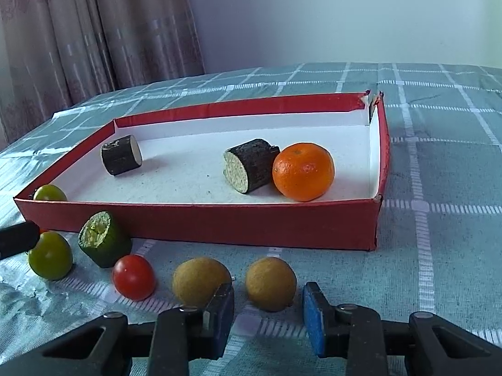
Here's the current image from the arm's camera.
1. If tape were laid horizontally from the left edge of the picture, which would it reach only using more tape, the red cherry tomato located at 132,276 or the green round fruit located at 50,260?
The red cherry tomato.
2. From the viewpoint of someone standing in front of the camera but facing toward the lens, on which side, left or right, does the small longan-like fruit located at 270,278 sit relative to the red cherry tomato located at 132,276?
Left.
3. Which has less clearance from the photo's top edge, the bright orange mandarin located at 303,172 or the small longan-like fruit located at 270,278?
The bright orange mandarin.
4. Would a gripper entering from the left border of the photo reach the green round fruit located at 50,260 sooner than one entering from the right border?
Yes.
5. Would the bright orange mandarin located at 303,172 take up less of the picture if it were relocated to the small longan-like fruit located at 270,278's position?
No.
